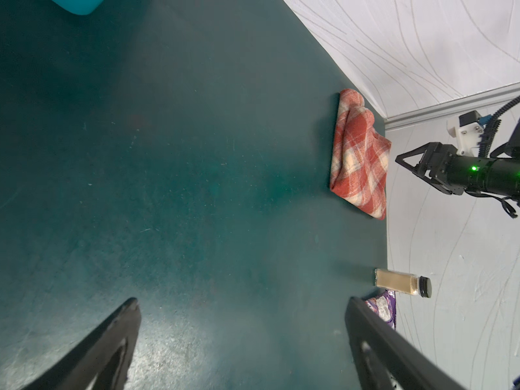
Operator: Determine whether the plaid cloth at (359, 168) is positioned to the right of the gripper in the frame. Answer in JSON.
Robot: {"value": true}
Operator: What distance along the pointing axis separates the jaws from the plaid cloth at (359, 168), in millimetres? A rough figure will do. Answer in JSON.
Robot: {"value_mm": 347}
